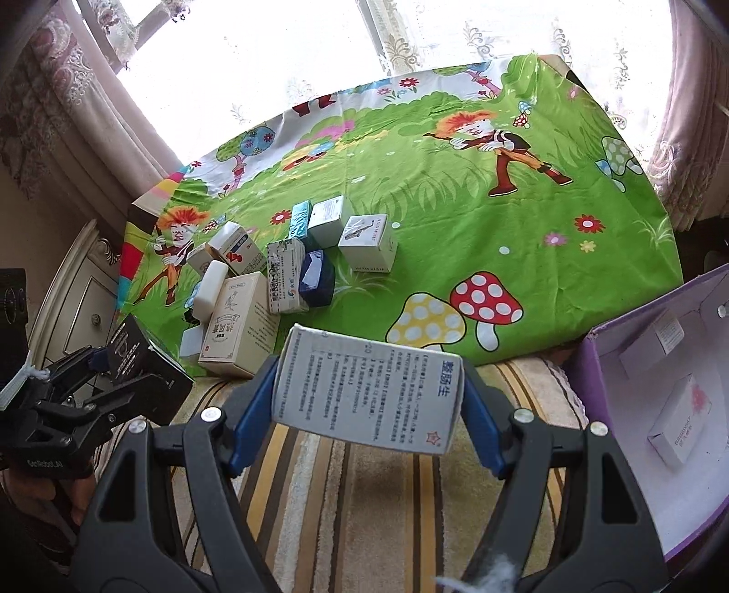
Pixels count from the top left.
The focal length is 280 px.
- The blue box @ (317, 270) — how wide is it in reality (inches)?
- 1.4 in
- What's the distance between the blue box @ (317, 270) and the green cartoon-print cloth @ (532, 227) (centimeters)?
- My estimate is 21.9 cm.
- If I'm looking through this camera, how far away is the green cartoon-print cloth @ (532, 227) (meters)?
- Maybe 0.243 m.
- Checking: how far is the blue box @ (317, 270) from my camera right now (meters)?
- 0.266 m or so.
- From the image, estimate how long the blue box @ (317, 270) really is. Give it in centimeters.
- close to 5.7 cm
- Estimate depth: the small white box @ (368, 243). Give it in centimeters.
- It's roughly 24.5 cm from the lens.
